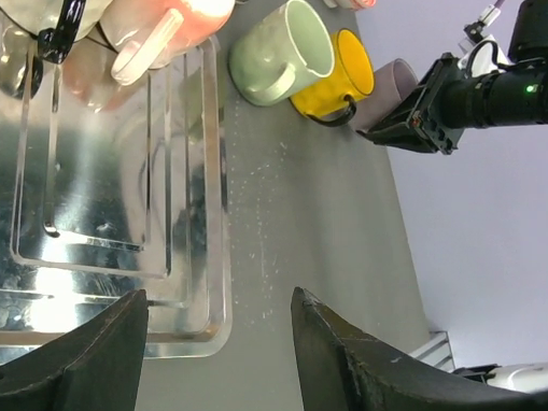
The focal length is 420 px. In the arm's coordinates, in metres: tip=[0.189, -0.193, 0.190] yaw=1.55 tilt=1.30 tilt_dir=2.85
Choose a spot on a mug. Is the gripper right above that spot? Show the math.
Mug: at (285, 54)
Spot straight below the gripper: (31, 338)
Gap right in the image ≈ 0.180 m
Gap up in the image ≈ 0.287 m
Image right, in the arm's axes = (cos(yaw), sin(yaw)) = (cos(1.55), sin(1.55)) = (0.021, 1.000)
Image up, in the arm's axes = (-sin(yaw), cos(yaw)) = (-1.000, 0.021)
Move = gap right * image right + gap up * image up = 0.180 * (0.021, 1.000) + 0.287 * (-1.000, 0.021) = (-0.283, 0.186) m
Target = tip + move = (0.189, -0.193) + (-0.283, 0.186) = (-0.094, -0.007) m
Length of the move = sqrt((-0.283)^2 + 0.186^2) = 0.339 m
Lined up (within 0.02 m)? 0.339 >= 0.02, so no
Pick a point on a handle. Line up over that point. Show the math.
Handle: at (137, 57)
Spot straight below the gripper: (31, 338)
Gap right in the image ≈ 0.033 m
Gap up in the image ≈ 0.213 m
Image right, in the arm's axes = (cos(yaw), sin(yaw)) = (cos(1.55), sin(1.55)) = (0.021, 1.000)
Image up, in the arm's axes = (-sin(yaw), cos(yaw)) = (-1.000, 0.021)
Move = gap right * image right + gap up * image up = 0.033 * (0.021, 1.000) + 0.213 * (-1.000, 0.021) = (-0.212, 0.037) m
Target = tip + move = (0.189, -0.193) + (-0.212, 0.037) = (-0.023, -0.156) m
Length of the move = sqrt((-0.212)^2 + 0.037^2) = 0.215 m
Already lined up (within 0.02 m)? 0.215 >= 0.02, so no
